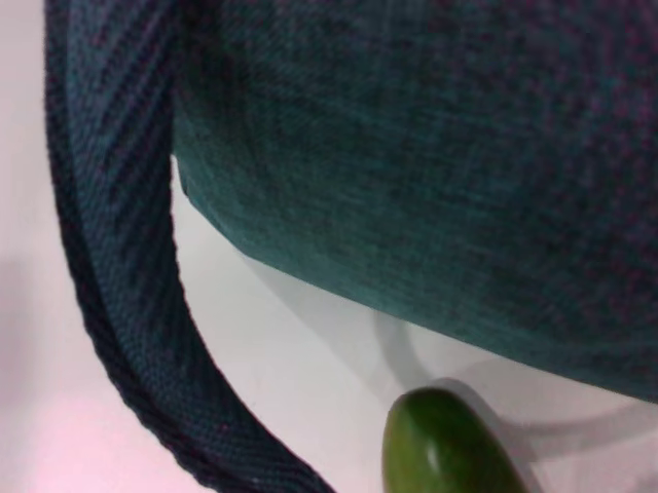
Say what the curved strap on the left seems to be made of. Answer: It seems to be made of woven fabric webbing.
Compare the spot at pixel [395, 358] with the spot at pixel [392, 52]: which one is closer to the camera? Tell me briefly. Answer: The spot at pixel [392, 52] is closer to the camera.
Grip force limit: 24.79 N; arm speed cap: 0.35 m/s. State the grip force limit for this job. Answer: 24.79 N
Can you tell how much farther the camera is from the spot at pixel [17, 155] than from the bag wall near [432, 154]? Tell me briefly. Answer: Roughly 19.3 centimetres farther from the camera.
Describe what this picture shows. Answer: A dark teal fabric item with a curved dark blue strap sits on a pale surface, with the rounded end of a shiny green object at the bottom edge.
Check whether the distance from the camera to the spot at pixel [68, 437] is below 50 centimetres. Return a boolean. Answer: true
